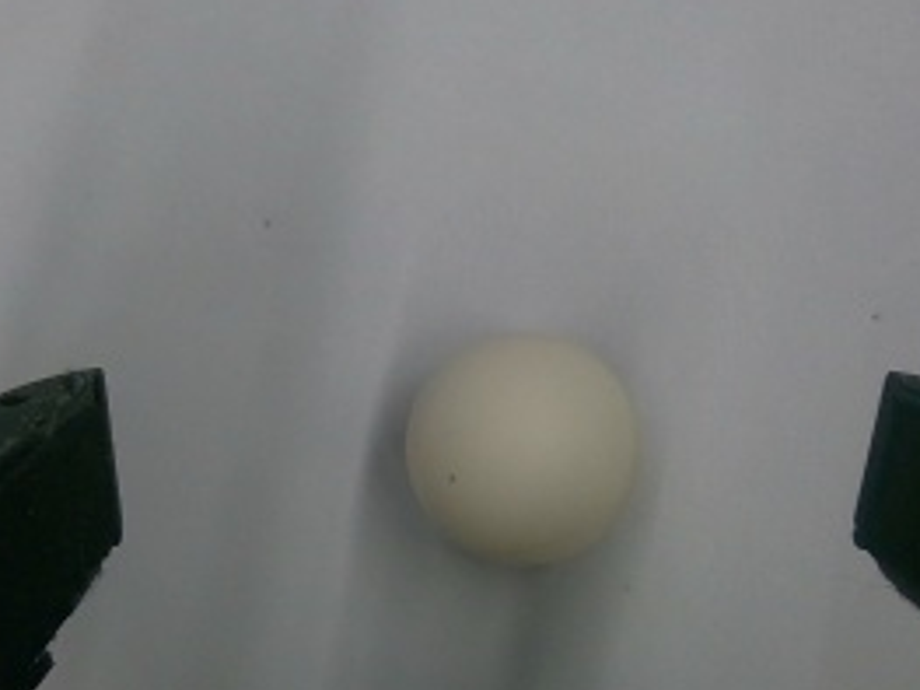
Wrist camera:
For a 8.2 centimetres opening, is the ball narrow enough? True or false?
Answer: true
